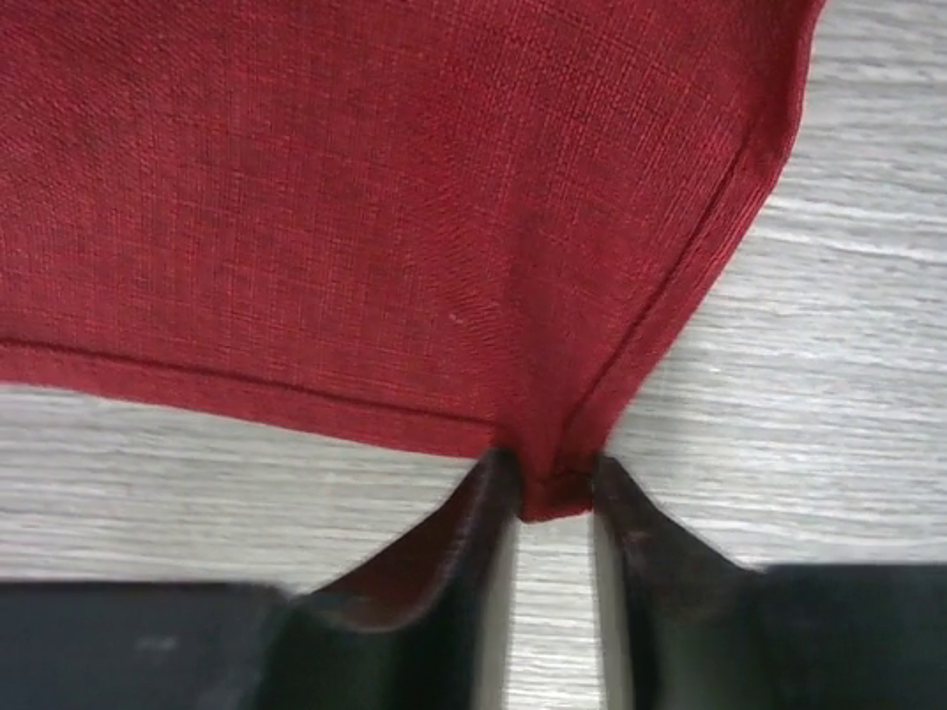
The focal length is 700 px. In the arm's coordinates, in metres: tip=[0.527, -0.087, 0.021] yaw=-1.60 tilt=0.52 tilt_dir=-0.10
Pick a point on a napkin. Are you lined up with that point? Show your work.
Napkin: pixel (389, 182)
Spot straight below the gripper: (551, 464)
Gap right in the picture ≈ -0.029 m
Gap up in the picture ≈ 0.058 m
Picture right, in the arm's axes = (cos(yaw), sin(yaw)) = (cos(-1.60), sin(-1.60)) = (-0.029, -1.000)
Picture up, in the arm's axes = (-sin(yaw), cos(yaw)) = (1.000, -0.029)
Move = gap right × picture right + gap up × picture up = -0.029 × (-0.029, -1.000) + 0.058 × (1.000, -0.029) = (0.059, 0.027) m
Target = tip + move = (0.527, -0.087) + (0.059, 0.027) = (0.586, -0.060) m
Distance to move = √(0.059² + 0.027²) = 0.065 m
Lined up (within 0.02 m)? 0.065 ≥ 0.02, so no
